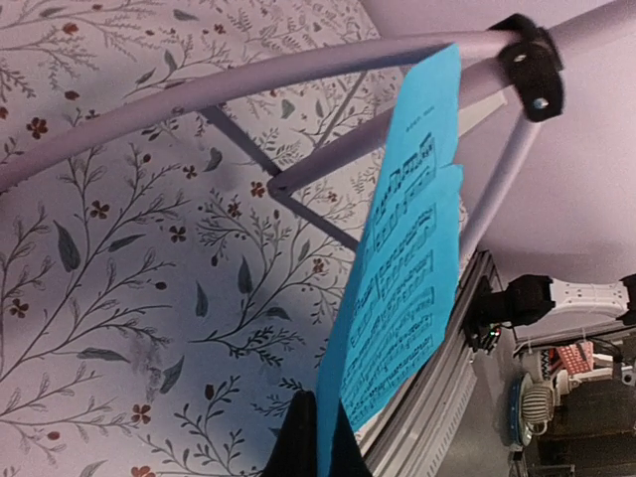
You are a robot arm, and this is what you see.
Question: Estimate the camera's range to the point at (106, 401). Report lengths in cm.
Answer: Around 16.9 centimeters.

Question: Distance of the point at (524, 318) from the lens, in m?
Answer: Roughly 0.521 meters from the viewpoint.

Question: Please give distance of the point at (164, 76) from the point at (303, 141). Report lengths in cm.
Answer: Somewhere around 17.0 centimeters.

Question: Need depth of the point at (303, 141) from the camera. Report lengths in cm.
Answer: Somewhere near 37.5 centimeters.

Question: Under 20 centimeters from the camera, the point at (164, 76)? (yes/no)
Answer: No.

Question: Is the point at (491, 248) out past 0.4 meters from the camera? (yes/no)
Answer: Yes.

